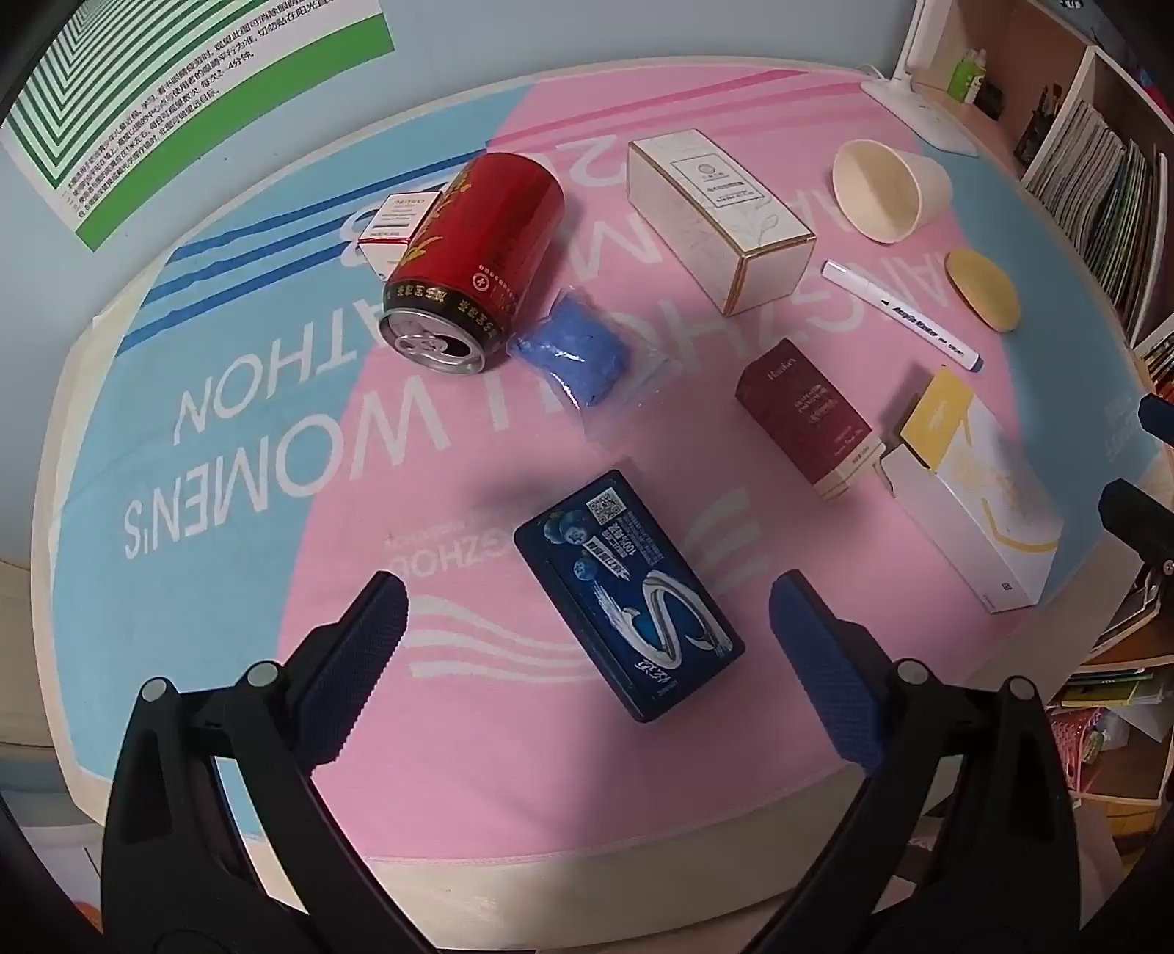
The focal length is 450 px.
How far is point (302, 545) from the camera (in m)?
0.19
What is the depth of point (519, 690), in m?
0.17
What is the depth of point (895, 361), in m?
0.20
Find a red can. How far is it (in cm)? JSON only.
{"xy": [478, 250], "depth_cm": 17.2}
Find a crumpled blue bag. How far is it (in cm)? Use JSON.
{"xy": [573, 353], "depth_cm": 19.3}
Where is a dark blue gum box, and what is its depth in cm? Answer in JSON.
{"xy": [628, 595], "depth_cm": 15.8}
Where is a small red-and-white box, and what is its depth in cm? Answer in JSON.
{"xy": [393, 224], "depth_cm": 20.9}
